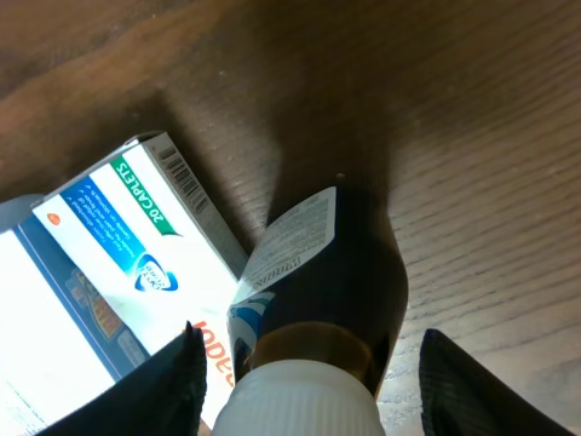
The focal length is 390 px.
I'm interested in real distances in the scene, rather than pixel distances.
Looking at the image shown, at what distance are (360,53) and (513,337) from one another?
13.3 centimetres

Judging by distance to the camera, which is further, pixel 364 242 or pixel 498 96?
pixel 498 96

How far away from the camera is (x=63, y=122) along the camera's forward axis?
154mm

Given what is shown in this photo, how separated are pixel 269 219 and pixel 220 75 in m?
0.06

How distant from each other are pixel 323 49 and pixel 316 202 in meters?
0.05

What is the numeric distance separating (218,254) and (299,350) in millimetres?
71

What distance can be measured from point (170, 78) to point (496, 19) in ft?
0.37

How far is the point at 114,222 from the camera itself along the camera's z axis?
136mm

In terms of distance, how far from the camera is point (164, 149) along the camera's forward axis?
0.14 m

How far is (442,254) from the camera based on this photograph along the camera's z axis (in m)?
0.15

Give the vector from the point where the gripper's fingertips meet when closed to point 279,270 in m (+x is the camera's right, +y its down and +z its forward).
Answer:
(-0.008, -0.020, 0.010)

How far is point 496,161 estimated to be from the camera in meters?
0.14

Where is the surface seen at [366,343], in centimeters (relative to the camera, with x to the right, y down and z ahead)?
(1.6, 2.6, 8.1)

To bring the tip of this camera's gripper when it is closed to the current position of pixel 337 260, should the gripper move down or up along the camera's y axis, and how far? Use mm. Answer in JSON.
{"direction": "up", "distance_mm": 24}

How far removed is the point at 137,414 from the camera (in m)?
0.06

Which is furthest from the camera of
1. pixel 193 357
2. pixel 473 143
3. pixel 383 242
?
pixel 473 143

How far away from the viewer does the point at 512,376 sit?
17.0 centimetres

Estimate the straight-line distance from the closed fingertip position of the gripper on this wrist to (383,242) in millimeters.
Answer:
38

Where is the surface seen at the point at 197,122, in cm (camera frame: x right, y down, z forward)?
(-3.4, -3.5, 14.8)

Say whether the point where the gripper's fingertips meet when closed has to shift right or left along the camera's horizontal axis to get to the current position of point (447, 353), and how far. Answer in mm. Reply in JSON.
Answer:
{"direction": "right", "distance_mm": 27}

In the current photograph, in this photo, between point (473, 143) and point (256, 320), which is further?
point (473, 143)

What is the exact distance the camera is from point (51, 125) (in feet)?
0.51

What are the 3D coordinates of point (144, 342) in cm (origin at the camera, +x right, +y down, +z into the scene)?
(-5.7, 4.9, 15.7)

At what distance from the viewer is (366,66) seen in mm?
132

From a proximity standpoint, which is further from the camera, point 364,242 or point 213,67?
point 213,67

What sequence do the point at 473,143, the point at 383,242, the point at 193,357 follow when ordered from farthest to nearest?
the point at 473,143 → the point at 383,242 → the point at 193,357

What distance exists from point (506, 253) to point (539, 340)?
4.6 centimetres
